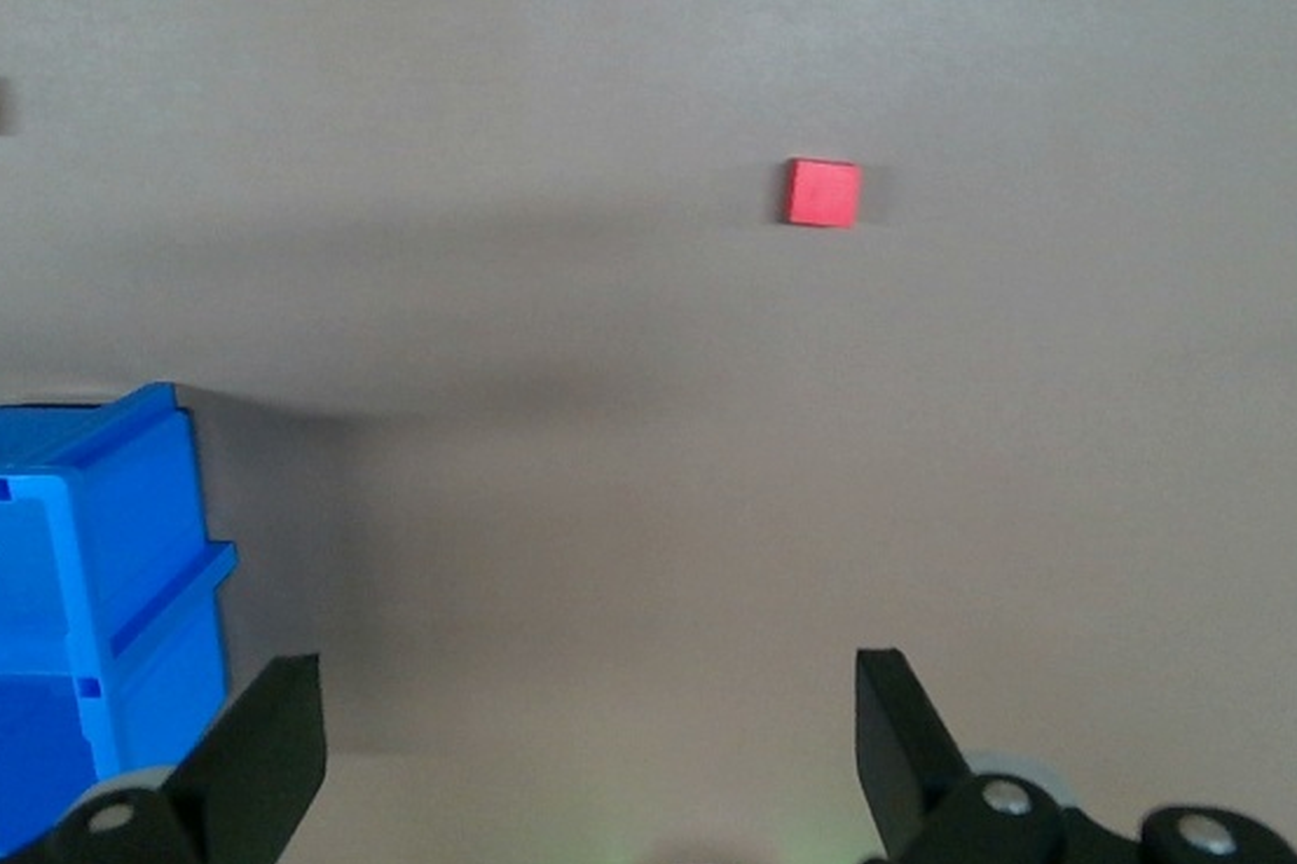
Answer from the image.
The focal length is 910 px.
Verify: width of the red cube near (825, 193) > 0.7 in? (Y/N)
Y
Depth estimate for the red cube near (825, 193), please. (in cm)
roughly 51.5 cm
